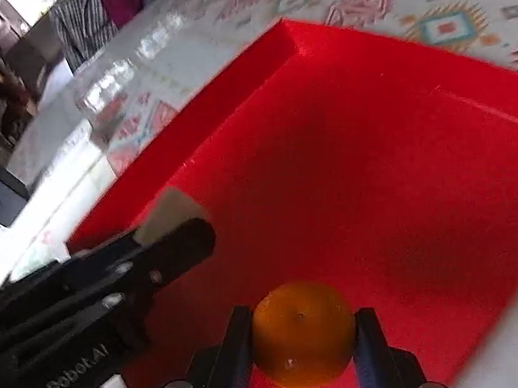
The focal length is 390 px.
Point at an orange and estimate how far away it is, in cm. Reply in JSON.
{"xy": [303, 323], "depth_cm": 10.3}
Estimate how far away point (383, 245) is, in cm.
17.7
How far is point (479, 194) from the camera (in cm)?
16.9
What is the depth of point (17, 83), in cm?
284.8
